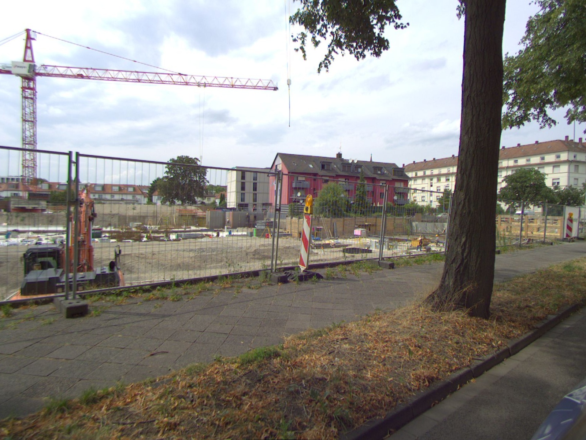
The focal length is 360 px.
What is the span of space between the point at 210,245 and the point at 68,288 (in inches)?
874

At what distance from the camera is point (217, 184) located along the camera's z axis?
19.4 ft

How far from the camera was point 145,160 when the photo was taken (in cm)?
514

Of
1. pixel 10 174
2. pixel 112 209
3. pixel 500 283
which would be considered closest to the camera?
pixel 10 174

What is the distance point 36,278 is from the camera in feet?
32.3

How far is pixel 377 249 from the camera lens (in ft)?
143

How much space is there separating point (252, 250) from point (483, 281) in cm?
2612

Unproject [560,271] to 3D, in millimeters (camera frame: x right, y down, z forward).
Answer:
(6681, 1232, 9261)

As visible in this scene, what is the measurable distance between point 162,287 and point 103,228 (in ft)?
159

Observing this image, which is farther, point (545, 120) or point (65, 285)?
point (545, 120)

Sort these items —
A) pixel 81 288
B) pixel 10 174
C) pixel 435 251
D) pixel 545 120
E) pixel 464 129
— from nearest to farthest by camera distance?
pixel 10 174, pixel 464 129, pixel 81 288, pixel 545 120, pixel 435 251

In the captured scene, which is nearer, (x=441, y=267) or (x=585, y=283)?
(x=441, y=267)

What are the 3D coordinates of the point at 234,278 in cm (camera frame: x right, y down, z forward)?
(-382, 363, 2353)

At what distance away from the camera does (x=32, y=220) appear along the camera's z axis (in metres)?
70.1

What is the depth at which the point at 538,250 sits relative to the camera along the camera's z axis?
46.7 ft

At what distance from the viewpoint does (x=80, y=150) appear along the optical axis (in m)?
4.54

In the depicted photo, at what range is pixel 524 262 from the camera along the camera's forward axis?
10.8 metres

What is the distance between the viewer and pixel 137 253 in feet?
88.2

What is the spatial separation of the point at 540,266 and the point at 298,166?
69.3 meters

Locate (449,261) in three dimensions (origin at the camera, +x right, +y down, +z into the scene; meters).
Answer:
(2.08, 0.53, 4.89)

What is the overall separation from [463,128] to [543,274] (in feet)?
18.4

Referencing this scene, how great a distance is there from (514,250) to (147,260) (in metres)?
22.3

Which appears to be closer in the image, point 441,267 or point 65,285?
point 441,267
